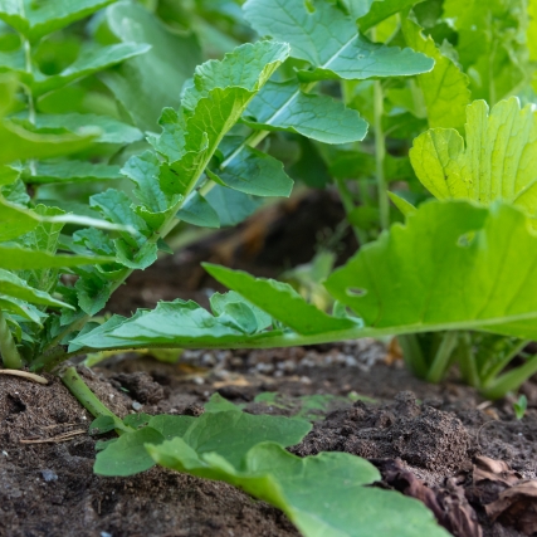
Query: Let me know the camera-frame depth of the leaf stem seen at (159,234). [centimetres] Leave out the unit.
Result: 45.5
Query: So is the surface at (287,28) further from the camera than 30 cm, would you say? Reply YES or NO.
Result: YES
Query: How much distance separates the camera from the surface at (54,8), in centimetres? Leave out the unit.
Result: 54.0
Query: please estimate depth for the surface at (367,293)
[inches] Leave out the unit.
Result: 14.8
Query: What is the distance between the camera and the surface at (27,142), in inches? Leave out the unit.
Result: 13.5
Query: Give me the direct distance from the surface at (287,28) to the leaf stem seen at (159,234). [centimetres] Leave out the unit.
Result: 11.7
